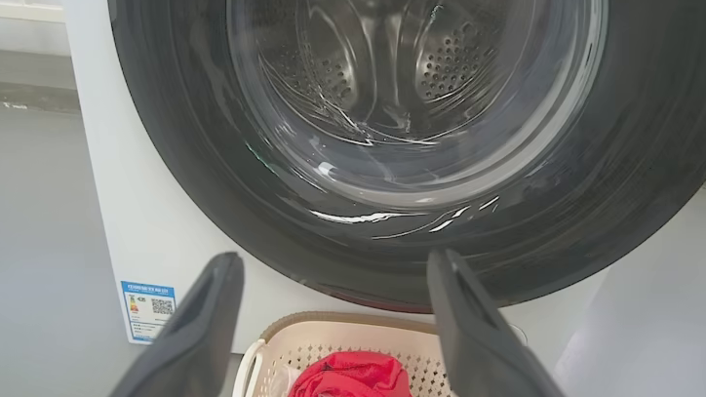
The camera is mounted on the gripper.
How far is the spot at pixel (513, 293) from where the picture was taken?
A: 45.3cm
B: 85.4cm
C: 303.8cm
D: 161.1cm
=> A
Is the spot at pixel (635, 364) or the spot at pixel (205, 193) the nearer one?
A: the spot at pixel (635, 364)
B: the spot at pixel (205, 193)
=> B
Is the spot at pixel (686, 290) nearer the camera than the spot at pixel (459, 13) is?
A: Yes
B: No
=> B
how far away is the spot at pixel (184, 256) from the camera in this shot
A: 90.8cm
B: 55.4cm
=> B
How far into the scene is the spot at pixel (641, 35), counting from the camera?
A: 37.8cm
B: 17.3cm
C: 82.5cm
D: 180.0cm
=> A
Report the point-to-point distance between the spot at pixel (459, 13) and the spot at pixel (205, 193).
A: 13.8cm
B: 6.5cm
C: 29.4cm
D: 62.8cm
=> C
